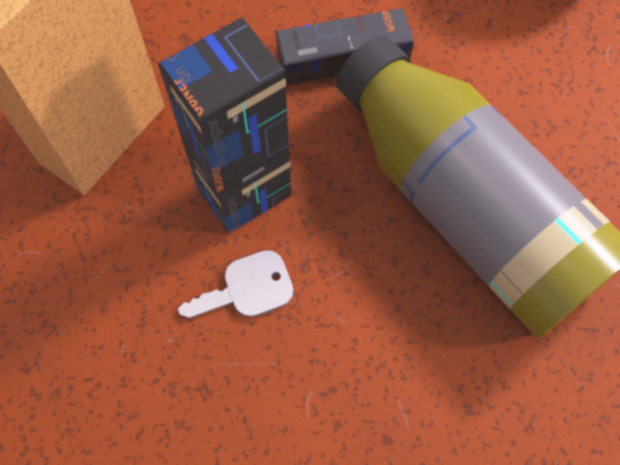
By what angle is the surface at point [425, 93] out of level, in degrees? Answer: 24°
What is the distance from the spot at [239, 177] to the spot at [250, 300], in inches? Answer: 2 inches
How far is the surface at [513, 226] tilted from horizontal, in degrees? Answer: 30°
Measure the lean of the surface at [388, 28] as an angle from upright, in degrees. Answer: 90°
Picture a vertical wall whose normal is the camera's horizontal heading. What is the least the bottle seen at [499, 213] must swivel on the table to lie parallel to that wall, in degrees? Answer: 52°
